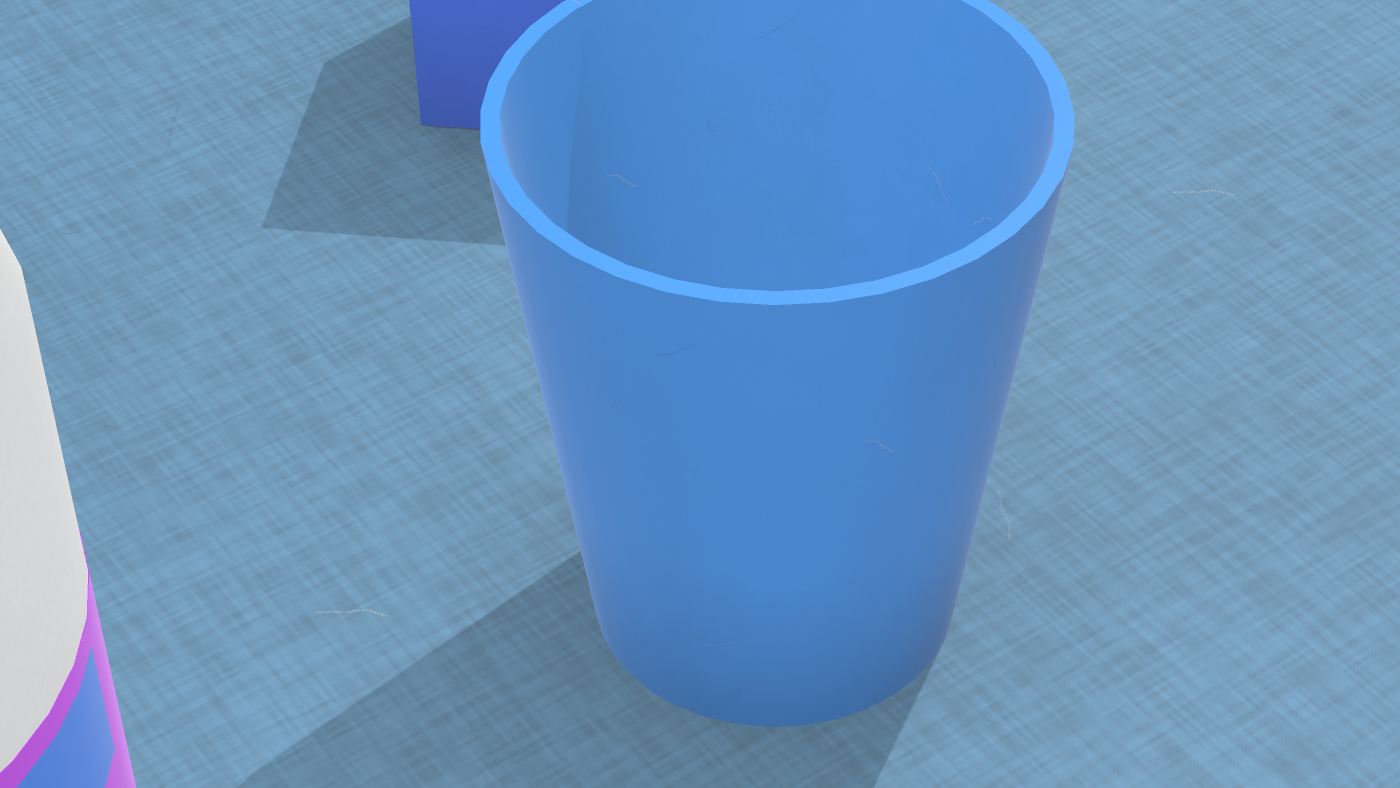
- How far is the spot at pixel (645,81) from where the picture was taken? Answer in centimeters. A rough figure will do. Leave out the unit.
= 48
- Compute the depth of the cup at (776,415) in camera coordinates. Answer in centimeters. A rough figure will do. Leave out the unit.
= 43
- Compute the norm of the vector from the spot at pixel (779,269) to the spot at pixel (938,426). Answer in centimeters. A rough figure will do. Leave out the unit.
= 7
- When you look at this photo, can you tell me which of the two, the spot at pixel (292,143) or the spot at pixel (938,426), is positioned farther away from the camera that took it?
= spot at pixel (292,143)
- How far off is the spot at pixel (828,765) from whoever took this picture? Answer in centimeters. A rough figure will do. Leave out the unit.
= 48
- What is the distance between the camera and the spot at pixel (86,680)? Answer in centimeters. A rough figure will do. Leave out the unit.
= 30
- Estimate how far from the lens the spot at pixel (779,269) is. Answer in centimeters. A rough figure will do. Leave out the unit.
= 51
